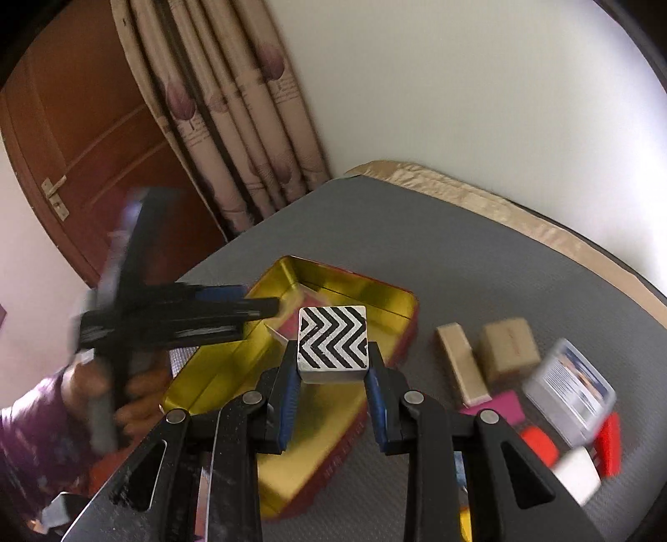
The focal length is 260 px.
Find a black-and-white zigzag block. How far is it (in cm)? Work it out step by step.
Location: (332, 352)
Endpoints: (297, 345), (366, 343)
Apparent size = sqrt((366 - 297)^2 + (345 - 343)^2) = 69 px
Physical size: about 3.0 cm
Depth = focal length * physical size / apparent size = 260 * 3.0 / 69 = 11.3 cm
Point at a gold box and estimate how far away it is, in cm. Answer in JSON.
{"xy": [219, 373], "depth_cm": 25.4}
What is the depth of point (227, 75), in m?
0.505
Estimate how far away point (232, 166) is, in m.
0.682
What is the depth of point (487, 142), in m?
0.330
